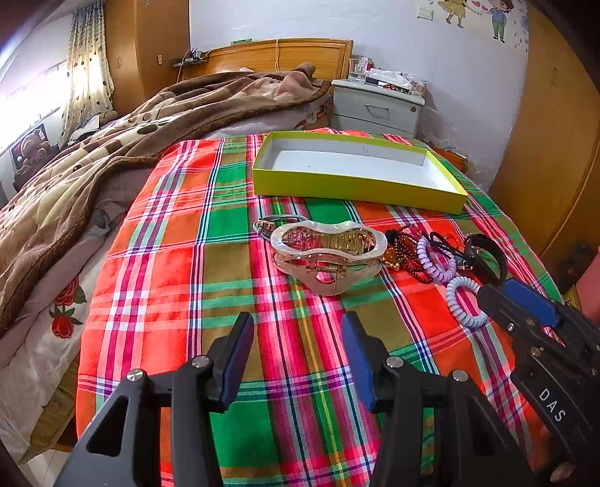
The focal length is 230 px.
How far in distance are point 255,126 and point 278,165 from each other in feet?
1.249

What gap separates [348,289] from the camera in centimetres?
18.1

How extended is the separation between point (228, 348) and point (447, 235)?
0.257 metres

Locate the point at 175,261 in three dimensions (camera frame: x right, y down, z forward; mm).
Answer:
(-112, 4, 193)

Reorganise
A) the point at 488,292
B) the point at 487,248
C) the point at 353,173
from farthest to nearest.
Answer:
the point at 353,173 → the point at 487,248 → the point at 488,292

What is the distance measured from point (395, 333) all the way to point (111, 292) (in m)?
0.251

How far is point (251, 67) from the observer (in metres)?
1.172

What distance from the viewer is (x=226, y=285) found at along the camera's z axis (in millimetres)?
181

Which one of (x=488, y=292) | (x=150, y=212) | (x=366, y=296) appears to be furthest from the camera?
(x=150, y=212)

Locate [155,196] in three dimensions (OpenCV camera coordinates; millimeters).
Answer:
(-193, -84, 267)

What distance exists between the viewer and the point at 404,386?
6.2cm

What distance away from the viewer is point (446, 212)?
25.9 cm

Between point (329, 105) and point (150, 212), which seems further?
point (329, 105)

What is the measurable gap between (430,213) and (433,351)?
18.5 cm

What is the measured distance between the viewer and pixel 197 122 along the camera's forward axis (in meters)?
0.506

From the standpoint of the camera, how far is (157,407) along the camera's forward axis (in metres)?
0.060

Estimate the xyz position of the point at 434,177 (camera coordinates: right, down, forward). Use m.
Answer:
(0.229, -0.134, 0.316)

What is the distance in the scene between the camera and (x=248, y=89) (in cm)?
90.5

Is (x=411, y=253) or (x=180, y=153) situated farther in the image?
(x=180, y=153)

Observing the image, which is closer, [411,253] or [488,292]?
[488,292]

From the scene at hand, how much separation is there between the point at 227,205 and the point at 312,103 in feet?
2.575

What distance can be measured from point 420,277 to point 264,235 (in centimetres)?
15.1

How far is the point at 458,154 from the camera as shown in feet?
3.140
